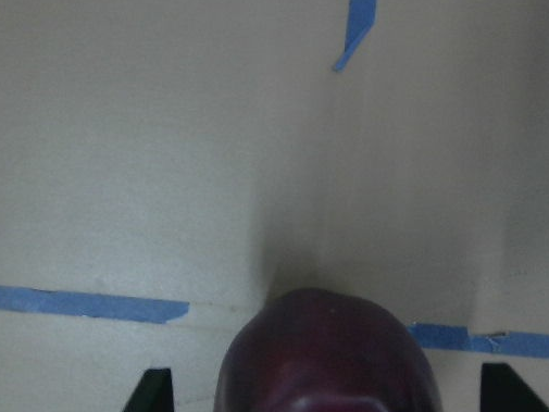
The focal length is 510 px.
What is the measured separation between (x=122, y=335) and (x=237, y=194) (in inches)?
2.91

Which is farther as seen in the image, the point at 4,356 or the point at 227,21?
the point at 4,356

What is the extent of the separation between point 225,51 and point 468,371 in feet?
0.509

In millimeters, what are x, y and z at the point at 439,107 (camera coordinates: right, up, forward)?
(62, 37, 187)

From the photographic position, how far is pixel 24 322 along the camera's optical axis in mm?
208

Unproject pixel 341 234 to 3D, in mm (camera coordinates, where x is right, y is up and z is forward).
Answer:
(26, -11, 195)

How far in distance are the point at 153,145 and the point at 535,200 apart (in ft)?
0.481

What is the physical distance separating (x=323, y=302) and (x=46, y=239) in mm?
115

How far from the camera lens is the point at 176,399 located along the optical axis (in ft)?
0.681

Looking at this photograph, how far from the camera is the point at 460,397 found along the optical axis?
200 mm

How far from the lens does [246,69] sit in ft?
0.621

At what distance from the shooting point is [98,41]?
0.627ft

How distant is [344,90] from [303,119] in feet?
0.060

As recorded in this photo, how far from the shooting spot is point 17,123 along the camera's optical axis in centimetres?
19.7

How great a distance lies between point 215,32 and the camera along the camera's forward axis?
18.8 centimetres

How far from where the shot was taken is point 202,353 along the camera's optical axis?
204 millimetres

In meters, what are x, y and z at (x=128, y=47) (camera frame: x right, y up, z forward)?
(-0.055, 0.060, 0.191)

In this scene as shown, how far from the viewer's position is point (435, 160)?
18.9 centimetres

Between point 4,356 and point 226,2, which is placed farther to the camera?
point 4,356

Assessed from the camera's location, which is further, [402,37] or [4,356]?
[4,356]

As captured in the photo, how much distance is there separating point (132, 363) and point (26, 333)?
45 millimetres
